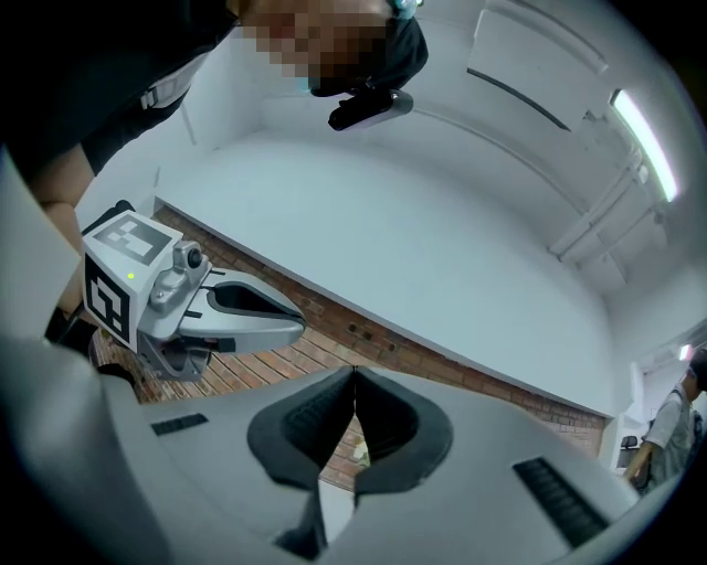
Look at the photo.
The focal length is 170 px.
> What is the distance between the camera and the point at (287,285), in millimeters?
Roughly 770 millimeters.
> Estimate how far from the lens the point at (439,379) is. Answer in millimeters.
Estimated at 629 millimeters.
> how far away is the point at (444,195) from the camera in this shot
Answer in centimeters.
Approximately 109.5 centimeters.
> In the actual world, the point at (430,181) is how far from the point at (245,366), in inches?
Around 66.9 inches, point to point.
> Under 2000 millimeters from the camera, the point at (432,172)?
Yep.
